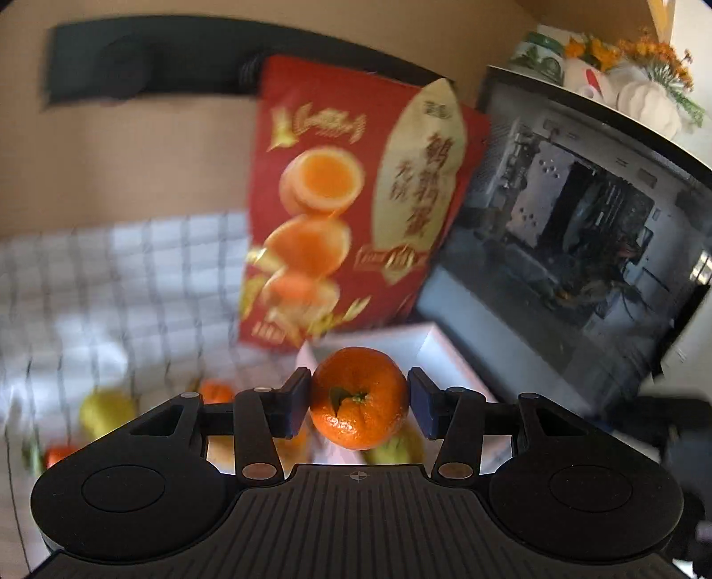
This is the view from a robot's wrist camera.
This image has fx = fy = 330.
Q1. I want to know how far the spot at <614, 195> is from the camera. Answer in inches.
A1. roughly 12.2 inches

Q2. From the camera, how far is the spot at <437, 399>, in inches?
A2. roughly 3.9 inches

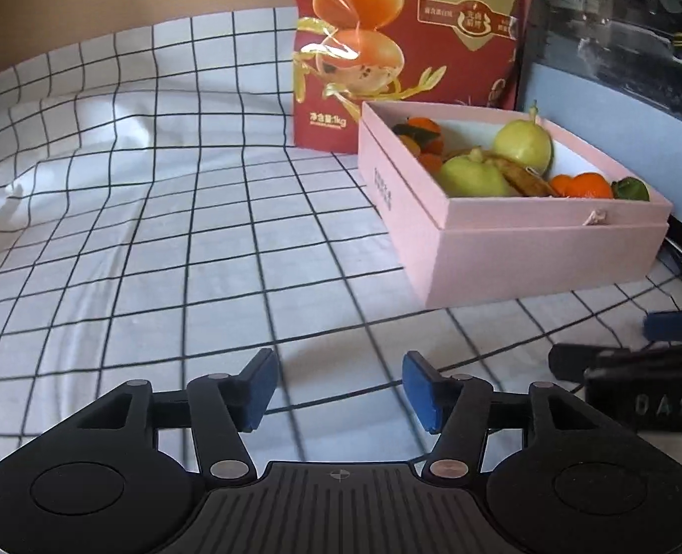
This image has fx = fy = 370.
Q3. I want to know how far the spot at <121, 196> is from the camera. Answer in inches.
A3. roughly 12.3 inches

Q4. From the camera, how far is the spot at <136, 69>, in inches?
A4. roughly 13.1 inches

